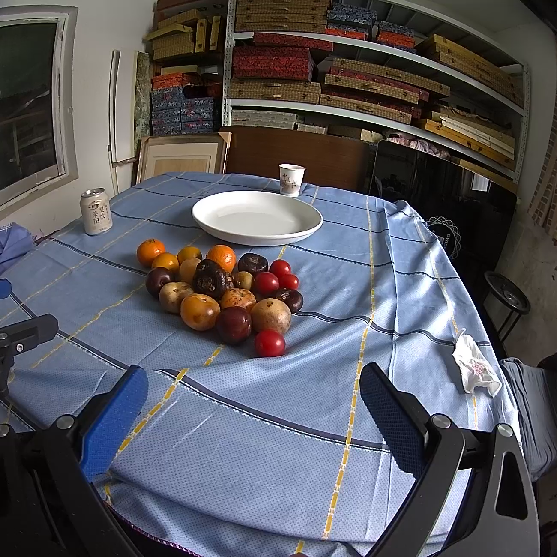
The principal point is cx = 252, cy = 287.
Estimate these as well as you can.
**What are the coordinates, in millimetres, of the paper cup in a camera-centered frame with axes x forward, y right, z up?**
(658, 95, 323)

